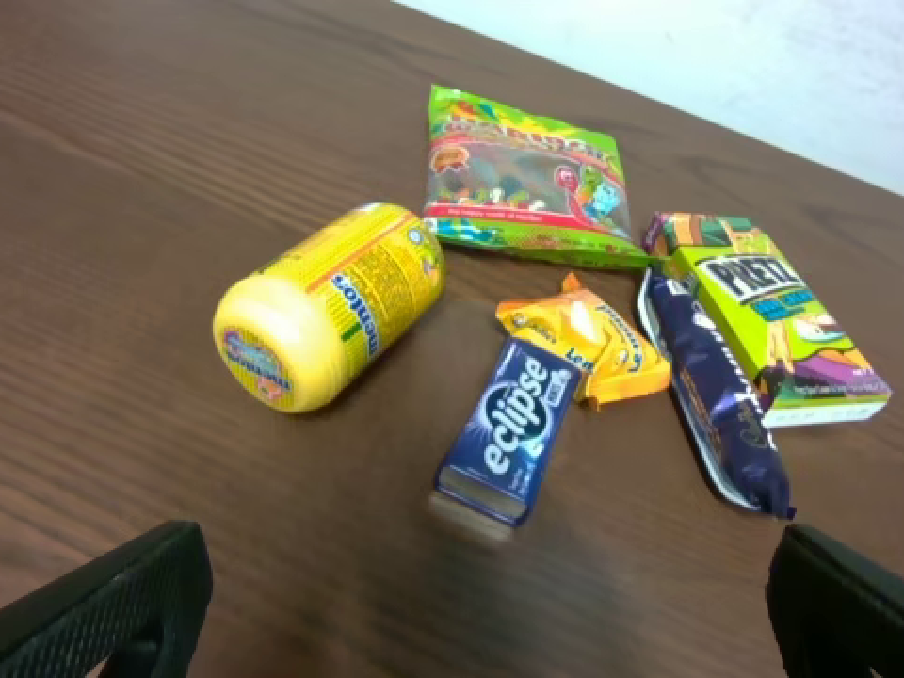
To center on the container at x=315, y=313, the arm must translate left.
To line the gripper up with the blue packet at x=494, y=462, it needs to move 4 mm to the right.
Along the tool axis, the container at x=315, y=313 sits beyond the tool tip by 133 mm.
The range from the camera to the blue packet at x=494, y=462 is 236 mm.
